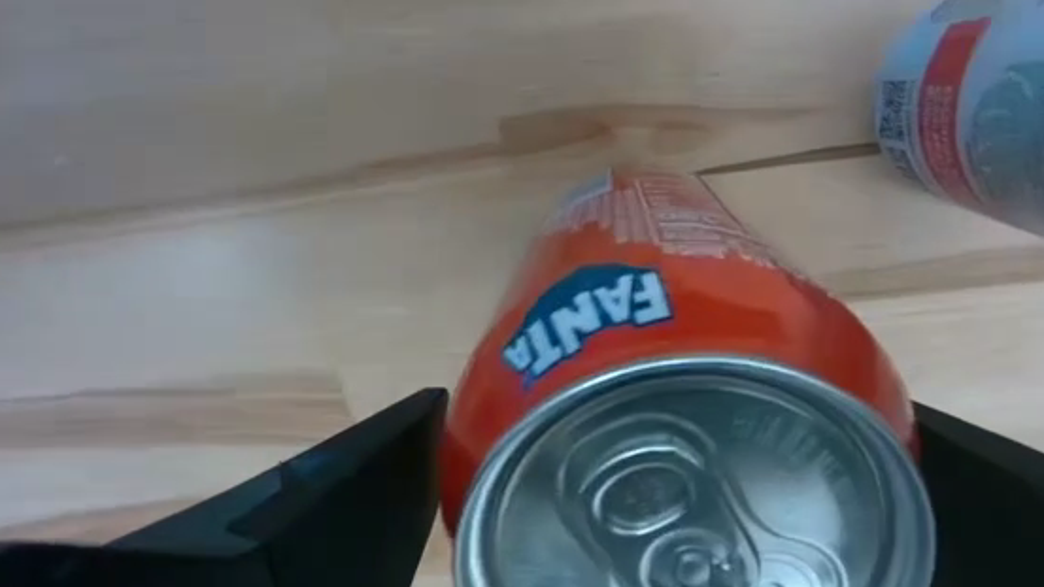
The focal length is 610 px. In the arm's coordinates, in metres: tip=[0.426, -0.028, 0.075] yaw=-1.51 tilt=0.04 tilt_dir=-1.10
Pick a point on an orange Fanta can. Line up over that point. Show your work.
Orange Fanta can: pixel (654, 323)
Where the gripper would land: (660, 416)
Error right in the image ≈ -0.006 m
Error up in the image ≈ 0.029 m
Image right, in the arm's axes = (cos(yaw), sin(yaw)) = (cos(-1.51), sin(-1.51)) = (0.061, -0.998)
Image up, in the arm's axes = (-sin(yaw), cos(yaw)) = (0.998, 0.061)
Move = error right × image right + error up × image up = -0.006 × (0.061, -0.998) + 0.029 × (0.998, 0.061) = (0.029, 0.008) m
Target = tip + move = (0.426, -0.028) + (0.029, 0.008) = (0.455, -0.020) m
Length of the move = √(0.029² + 0.008²) = 0.030 m
Lined up before the move (within 0.02 m)? 0.030 ≥ 0.02, so no
